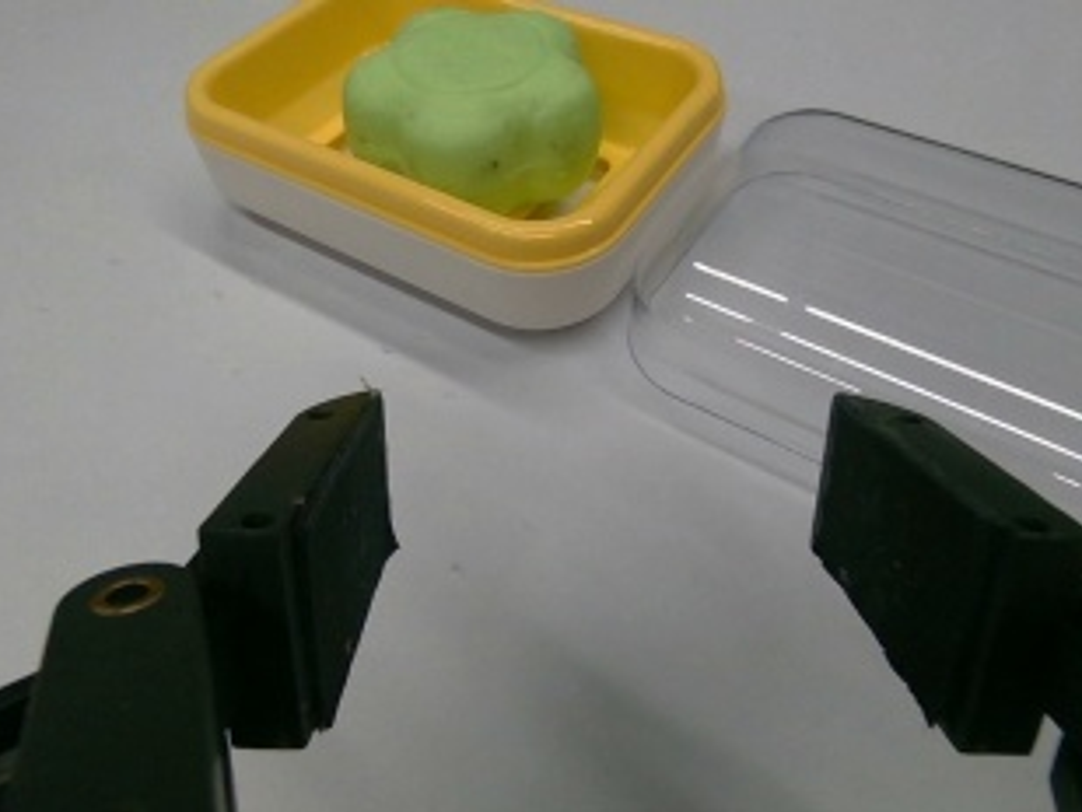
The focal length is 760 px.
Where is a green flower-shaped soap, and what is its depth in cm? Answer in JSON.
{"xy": [474, 106], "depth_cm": 17.5}
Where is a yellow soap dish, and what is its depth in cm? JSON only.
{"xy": [533, 264], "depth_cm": 16.5}
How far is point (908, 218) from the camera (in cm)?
21.0
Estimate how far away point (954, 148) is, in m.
0.230
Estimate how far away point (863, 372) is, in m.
0.180
